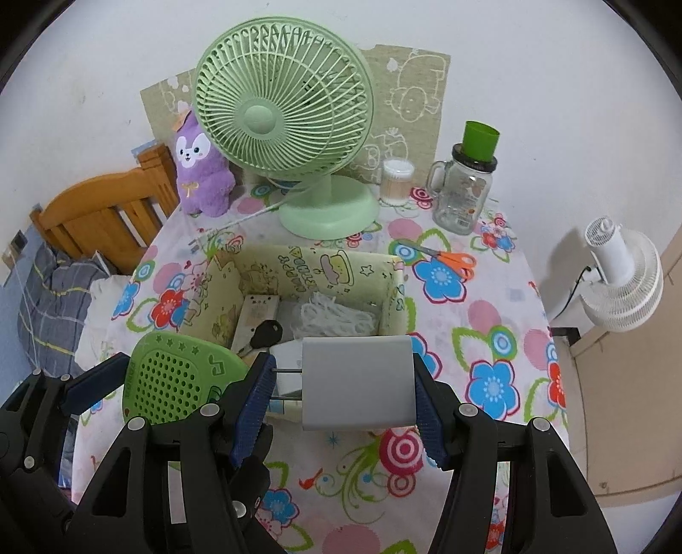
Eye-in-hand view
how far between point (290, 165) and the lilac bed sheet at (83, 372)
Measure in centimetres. Not in view
Depth to the black key at (267, 333), please. Measure in centimetres. 27.5
Would you say the green cap at (481, 142) sits under 60 cm away from the camera? Reply YES or NO. YES
Find a white rectangular plug-in charger block and give the pixel. (357, 379)
